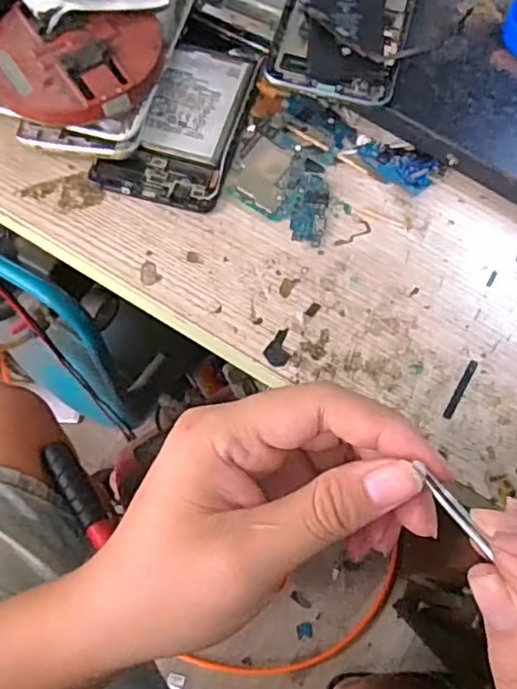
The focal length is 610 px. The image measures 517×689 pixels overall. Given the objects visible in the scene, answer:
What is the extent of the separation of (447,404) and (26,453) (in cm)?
38.8

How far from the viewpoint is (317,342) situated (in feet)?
1.06

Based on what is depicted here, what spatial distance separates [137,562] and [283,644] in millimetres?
817

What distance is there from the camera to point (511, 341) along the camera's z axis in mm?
320

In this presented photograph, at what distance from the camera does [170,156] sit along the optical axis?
1.198 feet

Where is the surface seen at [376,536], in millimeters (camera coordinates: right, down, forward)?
(46, 74, 227)

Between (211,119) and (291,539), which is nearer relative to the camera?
(291,539)

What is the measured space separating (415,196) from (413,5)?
120mm

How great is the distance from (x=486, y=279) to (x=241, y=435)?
192 millimetres

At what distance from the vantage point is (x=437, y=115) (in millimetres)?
350

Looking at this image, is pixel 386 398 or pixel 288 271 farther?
pixel 288 271

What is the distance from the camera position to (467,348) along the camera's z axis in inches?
12.57

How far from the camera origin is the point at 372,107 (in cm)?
35.3

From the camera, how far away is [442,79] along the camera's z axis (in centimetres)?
35.9

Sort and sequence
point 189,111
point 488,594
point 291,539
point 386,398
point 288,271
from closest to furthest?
point 488,594 → point 291,539 → point 386,398 → point 288,271 → point 189,111

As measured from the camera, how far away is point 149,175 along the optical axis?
361 mm

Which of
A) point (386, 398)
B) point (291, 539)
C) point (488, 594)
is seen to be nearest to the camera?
point (488, 594)

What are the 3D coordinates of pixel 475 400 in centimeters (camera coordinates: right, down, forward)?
(11.3, 2.9, 30.7)

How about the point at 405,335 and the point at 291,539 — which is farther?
the point at 405,335

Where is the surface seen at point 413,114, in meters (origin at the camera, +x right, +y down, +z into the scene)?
(0.089, -0.130, 0.351)

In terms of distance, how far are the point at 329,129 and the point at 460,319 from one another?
143 mm

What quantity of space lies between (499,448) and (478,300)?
0.09 m

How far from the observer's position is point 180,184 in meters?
0.36
